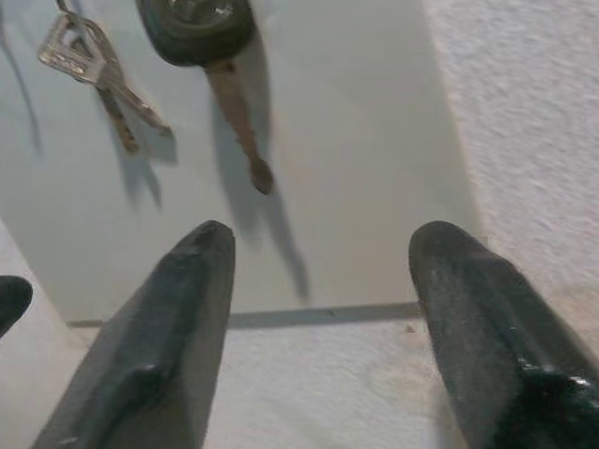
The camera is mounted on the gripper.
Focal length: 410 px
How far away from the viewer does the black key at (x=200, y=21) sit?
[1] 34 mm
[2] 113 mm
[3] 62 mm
[2]
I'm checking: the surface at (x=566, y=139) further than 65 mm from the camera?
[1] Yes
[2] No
[1]
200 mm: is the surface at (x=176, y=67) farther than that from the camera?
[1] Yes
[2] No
[2]
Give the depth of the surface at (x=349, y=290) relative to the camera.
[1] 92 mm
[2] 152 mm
[2]
